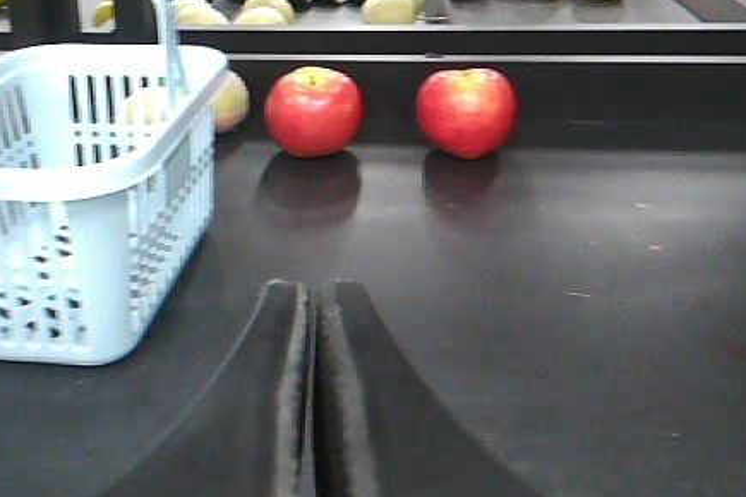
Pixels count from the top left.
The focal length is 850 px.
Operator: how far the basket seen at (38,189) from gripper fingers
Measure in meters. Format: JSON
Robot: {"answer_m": 0.391}
